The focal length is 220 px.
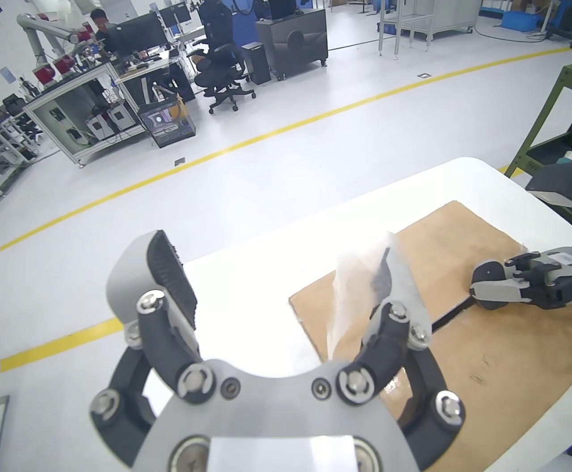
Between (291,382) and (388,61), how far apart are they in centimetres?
423.2

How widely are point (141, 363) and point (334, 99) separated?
3018 mm

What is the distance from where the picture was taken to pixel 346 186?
1.541 m

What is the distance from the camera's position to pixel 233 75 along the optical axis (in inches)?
109.09

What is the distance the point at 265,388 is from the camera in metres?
0.057

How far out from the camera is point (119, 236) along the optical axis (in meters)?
1.707

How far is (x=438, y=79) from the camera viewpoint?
2324mm

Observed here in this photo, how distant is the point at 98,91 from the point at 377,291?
4.114 m

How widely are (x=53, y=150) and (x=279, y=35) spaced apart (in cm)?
436.3

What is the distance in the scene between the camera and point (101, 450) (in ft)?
2.667

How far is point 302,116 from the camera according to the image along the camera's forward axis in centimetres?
234.4

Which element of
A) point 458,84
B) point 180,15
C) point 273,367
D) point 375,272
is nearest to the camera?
point 375,272

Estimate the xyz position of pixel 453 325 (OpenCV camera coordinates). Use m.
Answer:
(0.195, 0.096, 0.224)

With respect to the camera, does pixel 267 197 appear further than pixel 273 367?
Yes

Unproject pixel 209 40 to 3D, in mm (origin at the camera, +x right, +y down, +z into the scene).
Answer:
(-863, -2528, 2567)

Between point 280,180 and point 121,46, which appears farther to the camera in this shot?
point 121,46

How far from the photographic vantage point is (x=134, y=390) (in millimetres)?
69

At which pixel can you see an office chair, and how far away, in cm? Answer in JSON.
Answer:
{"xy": [221, 72], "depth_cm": 267.6}
